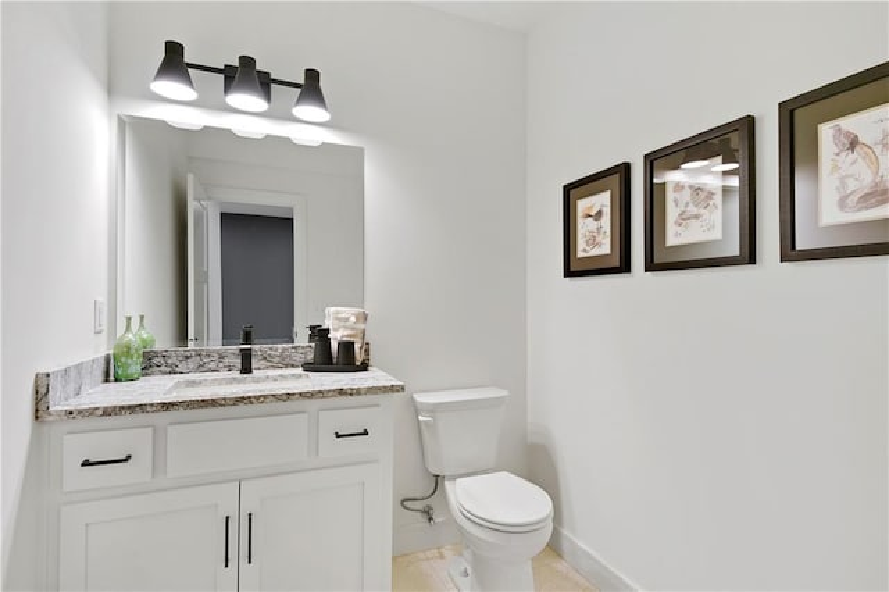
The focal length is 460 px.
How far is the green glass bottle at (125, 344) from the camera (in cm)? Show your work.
Edges: (127, 315), (127, 381)
Physical size ≈ 24.2 cm
Apparent size = 381 − 315 = 66 px
Depth = focal length × physical size / apparent size = 460 × 24.2 / 66 = 168.7 cm
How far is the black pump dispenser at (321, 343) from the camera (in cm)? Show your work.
Edges: (320, 325), (322, 365)
Physical size ≈ 17.0 cm
Apparent size = √((322 − 320)² + (365 − 325)²) = 40 px
Depth = focal length × physical size / apparent size = 460 × 17.0 / 40 = 195.5 cm
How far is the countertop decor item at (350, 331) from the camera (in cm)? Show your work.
Edges: (356, 307), (356, 364)
Physical size ≈ 24.7 cm
Apparent size = 364 − 307 = 57 px
Depth = focal length × physical size / apparent size = 460 × 24.7 / 57 = 199.3 cm
